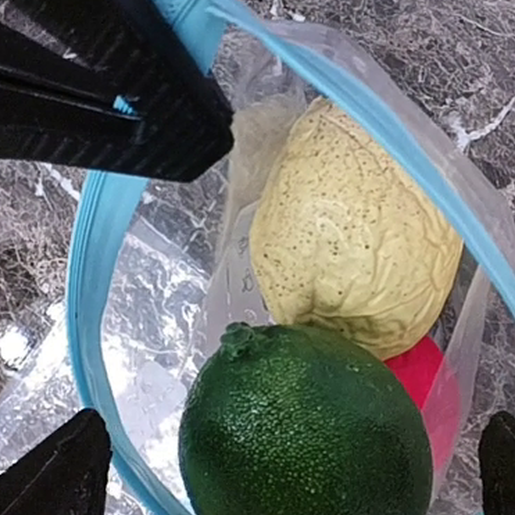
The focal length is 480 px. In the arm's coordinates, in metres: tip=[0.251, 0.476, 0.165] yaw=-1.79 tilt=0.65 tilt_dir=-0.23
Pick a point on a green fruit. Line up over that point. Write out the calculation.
Green fruit: at (304, 436)
Where the gripper would land: (295, 443)
Offset right in the picture ≈ 0.002 m
Offset up in the picture ≈ 0.004 m
Picture right, in the arm's axes = (cos(yaw), sin(yaw)) = (cos(-1.79), sin(-1.79)) = (-0.217, -0.976)
Picture up, in the arm's axes = (-sin(yaw), cos(yaw)) = (0.976, -0.217)
Move = offset right × picture right + offset up × picture up = 0.002 × (-0.217, -0.976) + 0.004 × (0.976, -0.217) = (0.003, -0.003) m
New position = tip + move = (0.251, 0.476) + (0.003, -0.003) = (0.254, 0.473) m
Length of the move = √(0.003² + (-0.003)²) = 0.004 m
Lined up already (within 0.02 m)? 0.004 < 0.02, so yes
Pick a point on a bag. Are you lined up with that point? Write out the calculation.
Bag: at (160, 264)
Where the gripper would land: (295, 443)
Offset right in the picture ≈ -0.072 m
Offset up in the picture ≈ 0.049 m
Picture right, in the arm's axes = (cos(yaw), sin(yaw)) = (cos(-1.79), sin(-1.79)) = (-0.217, -0.976)
Picture up, in the arm's axes = (-sin(yaw), cos(yaw)) = (0.976, -0.217)
Move = offset right × picture right + offset up × picture up = -0.072 × (-0.217, -0.976) + 0.049 × (0.976, -0.217) = (0.063, 0.060) m
New position = tip + move = (0.251, 0.476) + (0.063, 0.060) = (0.314, 0.536) m
Length of the move = √(0.063² + 0.060²) = 0.087 m
Lined up (within 0.02 m)? 0.087 ≥ 0.02, so no
